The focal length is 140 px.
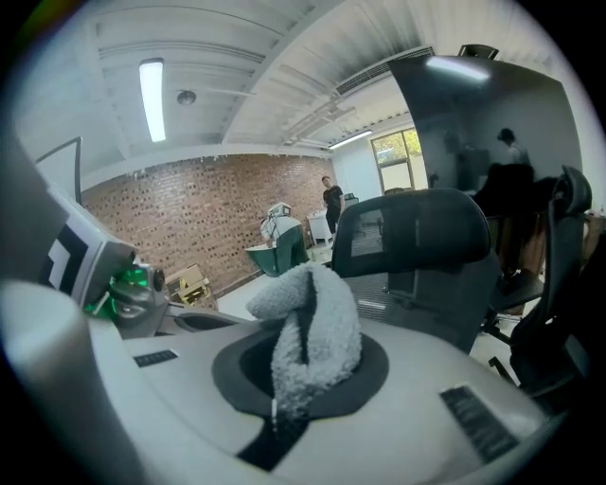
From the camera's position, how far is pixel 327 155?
4360 mm

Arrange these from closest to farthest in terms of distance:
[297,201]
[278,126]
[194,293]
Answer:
[194,293] → [278,126] → [297,201]

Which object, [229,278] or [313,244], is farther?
[313,244]

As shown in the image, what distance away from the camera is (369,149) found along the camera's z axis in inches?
136.78

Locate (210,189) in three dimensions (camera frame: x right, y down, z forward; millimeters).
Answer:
(-1783, -952, 2381)

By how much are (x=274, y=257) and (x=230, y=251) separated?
0.98 m

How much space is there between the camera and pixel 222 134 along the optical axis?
7.124 ft

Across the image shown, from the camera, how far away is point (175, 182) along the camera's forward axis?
6.337 ft

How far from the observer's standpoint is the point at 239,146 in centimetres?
268.5

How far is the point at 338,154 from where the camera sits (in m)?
4.08

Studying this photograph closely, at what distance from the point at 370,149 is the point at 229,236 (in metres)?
4.31

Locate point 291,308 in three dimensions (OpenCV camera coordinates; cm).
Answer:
(-0.7, 4.0, 7.7)

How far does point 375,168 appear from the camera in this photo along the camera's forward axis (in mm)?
3629

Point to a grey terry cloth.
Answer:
[313,330]

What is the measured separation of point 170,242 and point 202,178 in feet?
4.24

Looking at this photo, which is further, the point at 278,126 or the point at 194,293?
the point at 278,126

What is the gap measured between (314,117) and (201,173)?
8.416 ft

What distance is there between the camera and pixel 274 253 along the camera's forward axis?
2398mm
